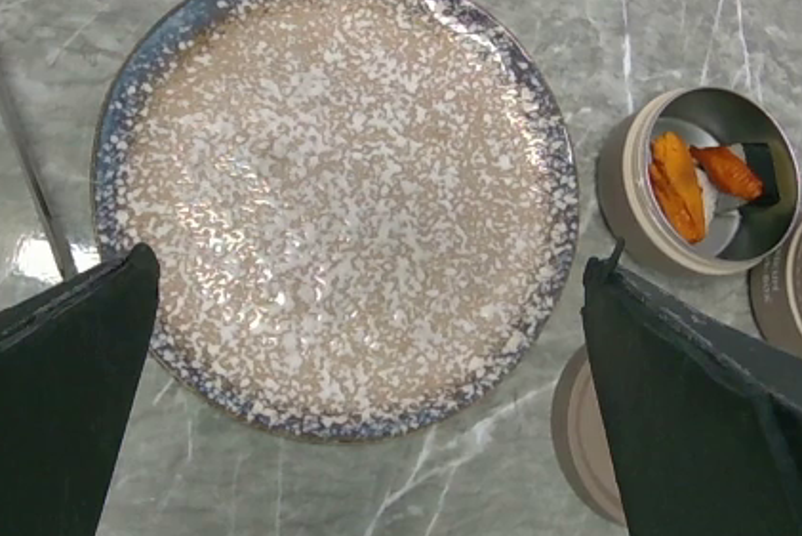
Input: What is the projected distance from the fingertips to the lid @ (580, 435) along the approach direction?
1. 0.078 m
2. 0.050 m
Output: 1
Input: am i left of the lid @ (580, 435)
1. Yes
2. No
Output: 1
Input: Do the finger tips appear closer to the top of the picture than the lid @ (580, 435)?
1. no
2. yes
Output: 2
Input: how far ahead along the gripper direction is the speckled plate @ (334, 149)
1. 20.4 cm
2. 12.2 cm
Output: 1
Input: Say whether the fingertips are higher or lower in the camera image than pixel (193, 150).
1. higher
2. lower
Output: 2
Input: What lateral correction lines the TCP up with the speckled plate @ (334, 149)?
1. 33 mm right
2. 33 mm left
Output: 2
